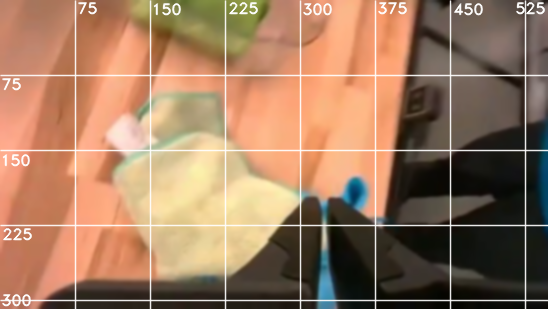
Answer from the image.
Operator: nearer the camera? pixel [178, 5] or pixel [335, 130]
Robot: Pixel [178, 5].
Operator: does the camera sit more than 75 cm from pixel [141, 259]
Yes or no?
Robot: No.
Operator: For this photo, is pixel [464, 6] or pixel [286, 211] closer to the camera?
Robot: Pixel [286, 211].
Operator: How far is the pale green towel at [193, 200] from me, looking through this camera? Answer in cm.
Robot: Approx. 30.9 cm.
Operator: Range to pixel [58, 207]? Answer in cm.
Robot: Approx. 32.7 cm.
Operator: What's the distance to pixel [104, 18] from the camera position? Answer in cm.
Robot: Approx. 36.8 cm.
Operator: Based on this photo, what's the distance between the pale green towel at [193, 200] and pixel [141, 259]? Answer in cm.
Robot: Approx. 9.3 cm.
